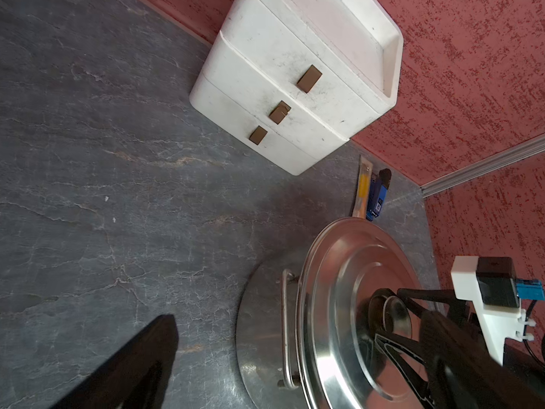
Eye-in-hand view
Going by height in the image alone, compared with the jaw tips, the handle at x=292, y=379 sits lower.
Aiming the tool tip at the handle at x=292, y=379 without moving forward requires 0.6 centimetres to the left and 19.5 centimetres down.
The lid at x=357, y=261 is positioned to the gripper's right.
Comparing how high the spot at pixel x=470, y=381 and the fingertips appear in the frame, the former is lower.
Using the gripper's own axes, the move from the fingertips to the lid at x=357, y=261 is 7.6 centimetres to the right, 14.4 centimetres down and 18.3 centimetres forward.
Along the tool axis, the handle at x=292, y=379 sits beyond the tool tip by 8.2 centimetres.
